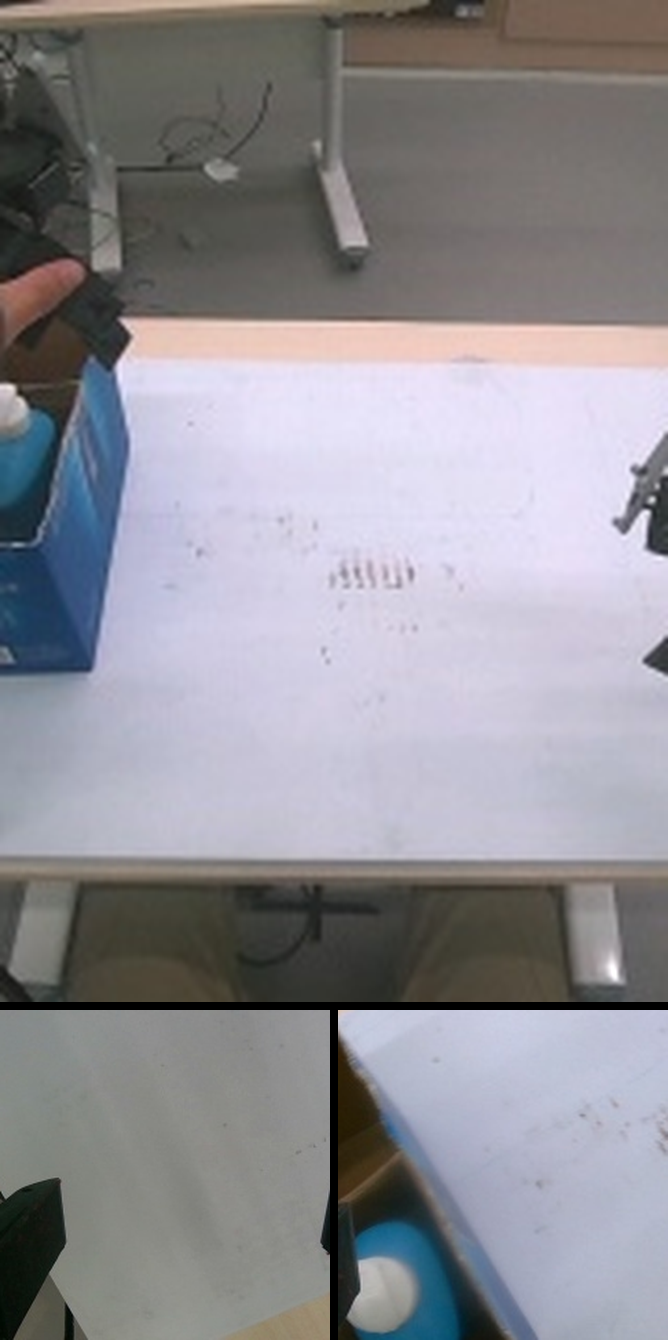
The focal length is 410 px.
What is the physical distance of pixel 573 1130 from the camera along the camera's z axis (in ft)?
1.249

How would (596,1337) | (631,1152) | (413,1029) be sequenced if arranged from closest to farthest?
(596,1337) < (631,1152) < (413,1029)

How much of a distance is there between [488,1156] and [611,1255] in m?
0.143

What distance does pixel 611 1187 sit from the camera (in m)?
0.371

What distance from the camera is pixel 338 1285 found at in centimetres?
8.6

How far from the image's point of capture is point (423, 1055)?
0.397 meters

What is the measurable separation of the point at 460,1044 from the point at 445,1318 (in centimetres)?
28.0

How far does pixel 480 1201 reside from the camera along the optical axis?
14.60 inches

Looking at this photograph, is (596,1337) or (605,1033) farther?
(605,1033)

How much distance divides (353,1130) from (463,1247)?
0.201 m

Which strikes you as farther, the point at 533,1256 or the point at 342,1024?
the point at 342,1024

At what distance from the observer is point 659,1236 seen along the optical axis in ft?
1.191

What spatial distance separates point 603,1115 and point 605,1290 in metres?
0.160

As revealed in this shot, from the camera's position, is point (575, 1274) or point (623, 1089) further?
point (623, 1089)

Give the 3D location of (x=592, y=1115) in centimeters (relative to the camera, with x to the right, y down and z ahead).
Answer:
(8.3, -5.5, 38.3)

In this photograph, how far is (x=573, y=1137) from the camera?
380 millimetres

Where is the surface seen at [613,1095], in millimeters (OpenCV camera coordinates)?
(103, -74, 386)

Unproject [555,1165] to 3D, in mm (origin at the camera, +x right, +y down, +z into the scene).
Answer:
(48, -8, 375)

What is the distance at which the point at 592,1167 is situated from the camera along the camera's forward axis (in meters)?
0.375

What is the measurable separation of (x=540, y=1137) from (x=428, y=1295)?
220 millimetres

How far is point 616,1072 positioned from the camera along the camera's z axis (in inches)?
15.34

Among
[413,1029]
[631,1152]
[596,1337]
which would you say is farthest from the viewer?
[413,1029]

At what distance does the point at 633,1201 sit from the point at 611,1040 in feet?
0.507
